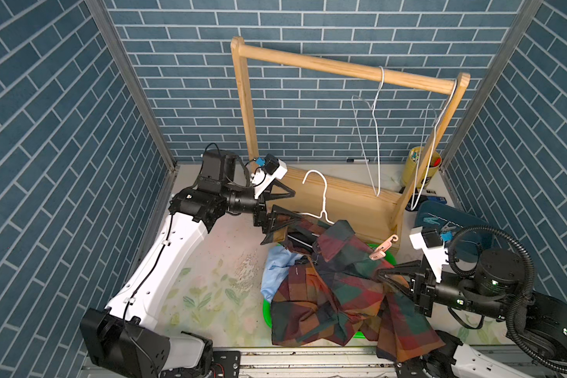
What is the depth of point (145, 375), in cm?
41.5
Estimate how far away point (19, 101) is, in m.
0.578
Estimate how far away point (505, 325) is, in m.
0.412
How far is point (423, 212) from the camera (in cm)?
103.5
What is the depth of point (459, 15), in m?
0.828
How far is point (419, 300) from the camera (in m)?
0.492
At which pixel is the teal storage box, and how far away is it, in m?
(482, 230), 0.985 m
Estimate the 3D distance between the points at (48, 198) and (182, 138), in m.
0.575
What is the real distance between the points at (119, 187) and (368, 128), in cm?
91.4
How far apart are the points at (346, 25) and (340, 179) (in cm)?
53.7
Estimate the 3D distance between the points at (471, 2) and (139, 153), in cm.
115.1
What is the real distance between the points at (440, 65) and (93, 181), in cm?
111.3
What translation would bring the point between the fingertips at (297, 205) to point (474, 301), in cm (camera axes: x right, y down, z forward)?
28.4, 14.5, -19.4
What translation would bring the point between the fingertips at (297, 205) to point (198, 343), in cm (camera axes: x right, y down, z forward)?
-22.0, 30.5, -2.4
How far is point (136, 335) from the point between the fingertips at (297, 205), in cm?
38.2
